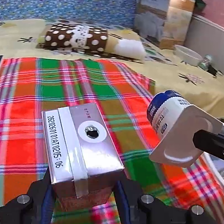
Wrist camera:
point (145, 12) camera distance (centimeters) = 124
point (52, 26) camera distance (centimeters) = 76
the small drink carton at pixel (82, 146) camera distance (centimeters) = 9
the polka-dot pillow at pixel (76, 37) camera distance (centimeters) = 71
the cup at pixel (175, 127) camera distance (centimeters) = 15
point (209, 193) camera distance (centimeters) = 21
